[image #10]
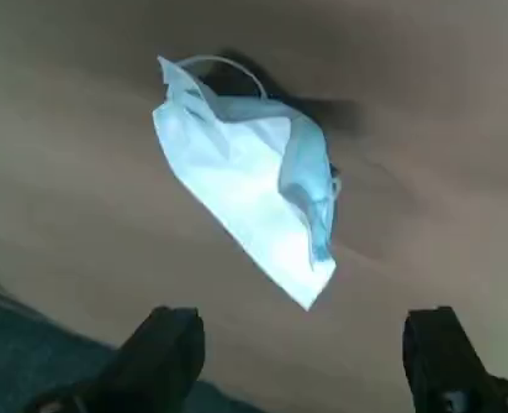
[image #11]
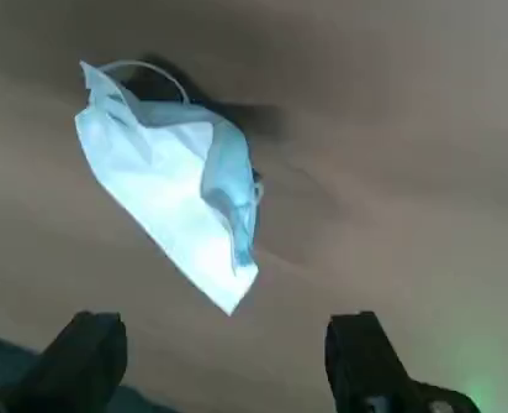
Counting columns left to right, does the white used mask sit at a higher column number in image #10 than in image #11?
yes
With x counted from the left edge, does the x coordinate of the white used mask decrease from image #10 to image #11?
yes
